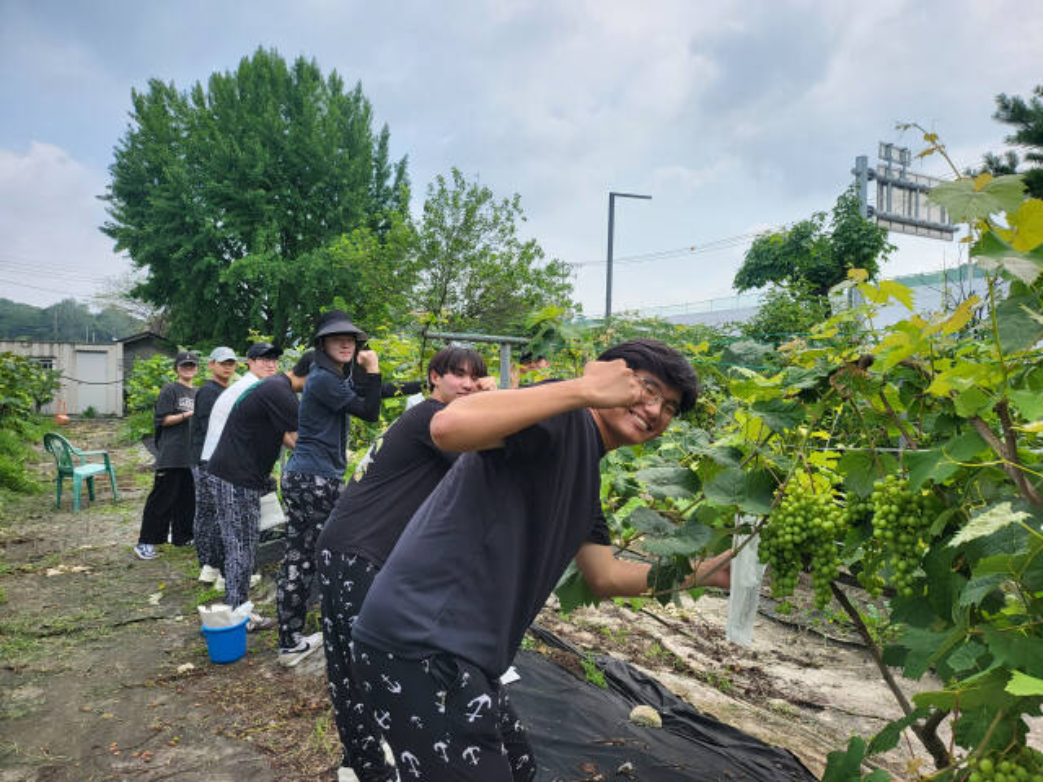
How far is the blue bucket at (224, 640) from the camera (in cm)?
428.5
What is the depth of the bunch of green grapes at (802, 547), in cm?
151.9
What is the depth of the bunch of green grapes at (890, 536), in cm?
132.3
